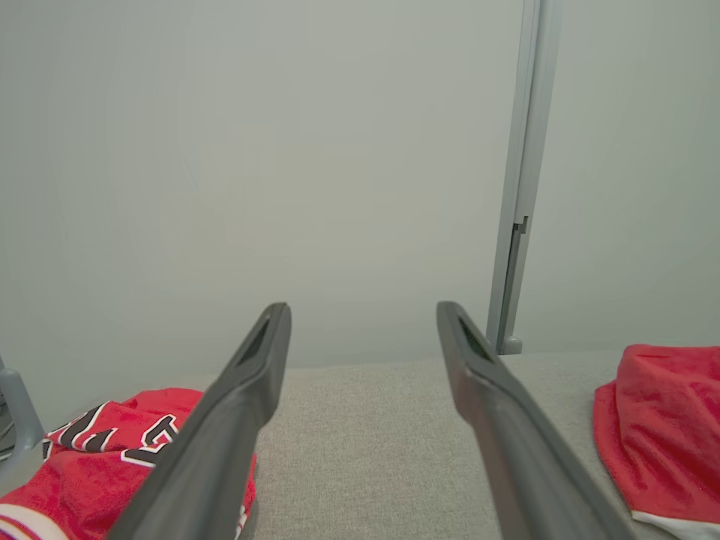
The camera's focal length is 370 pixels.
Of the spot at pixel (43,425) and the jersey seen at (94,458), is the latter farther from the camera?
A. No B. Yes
A
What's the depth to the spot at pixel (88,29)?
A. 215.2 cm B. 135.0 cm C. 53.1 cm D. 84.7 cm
C
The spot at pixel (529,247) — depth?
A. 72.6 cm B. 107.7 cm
A
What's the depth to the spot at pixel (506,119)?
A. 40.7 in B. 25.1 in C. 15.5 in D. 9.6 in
B
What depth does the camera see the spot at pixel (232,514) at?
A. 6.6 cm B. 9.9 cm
A
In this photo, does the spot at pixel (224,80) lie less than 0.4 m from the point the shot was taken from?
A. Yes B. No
B
